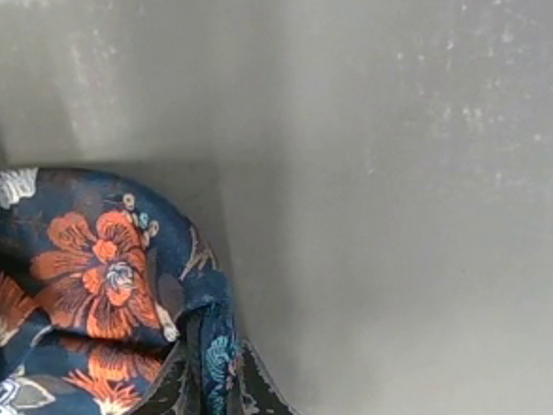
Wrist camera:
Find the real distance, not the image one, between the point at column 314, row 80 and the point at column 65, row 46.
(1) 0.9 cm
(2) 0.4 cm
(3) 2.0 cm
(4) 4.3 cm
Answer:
4
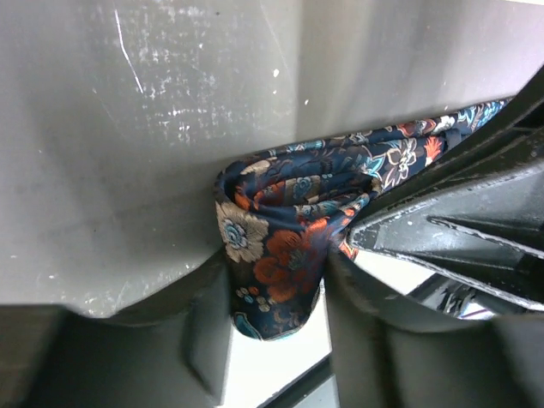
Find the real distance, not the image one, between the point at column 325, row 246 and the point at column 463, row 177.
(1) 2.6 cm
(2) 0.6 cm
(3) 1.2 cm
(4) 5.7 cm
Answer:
4
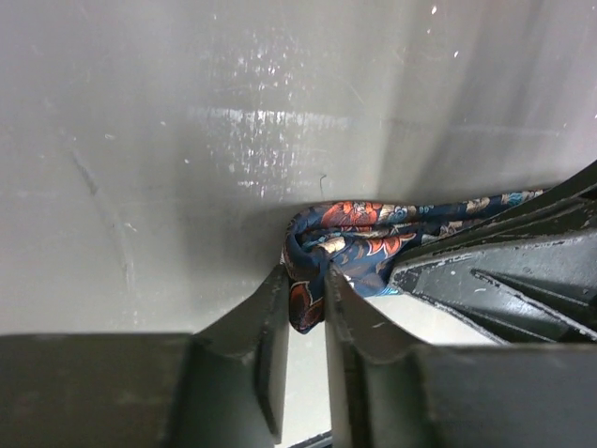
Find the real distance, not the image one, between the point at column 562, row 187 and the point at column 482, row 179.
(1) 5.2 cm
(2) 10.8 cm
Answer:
1
